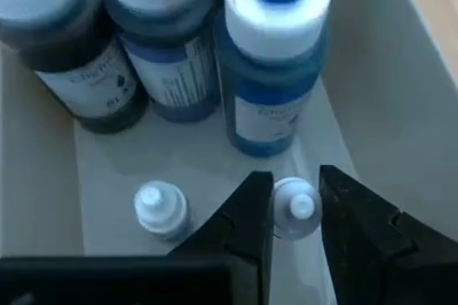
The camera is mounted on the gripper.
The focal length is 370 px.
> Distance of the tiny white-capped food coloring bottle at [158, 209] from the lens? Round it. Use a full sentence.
The tiny white-capped food coloring bottle at [158, 209] sits 13 centimeters from the camera.
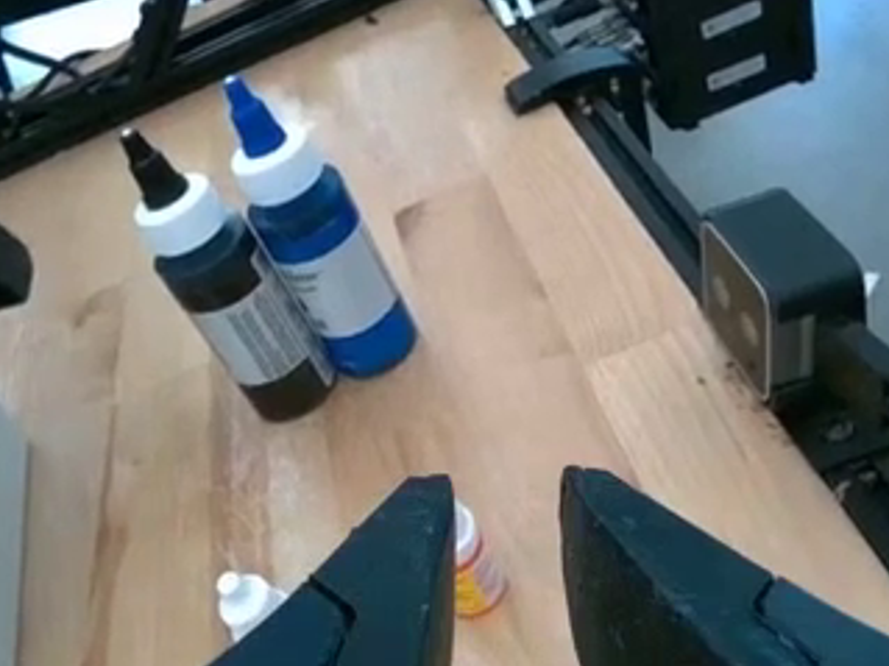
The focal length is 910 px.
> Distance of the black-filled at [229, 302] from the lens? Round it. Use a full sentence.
The black-filled at [229, 302] sits 30 centimeters from the camera.
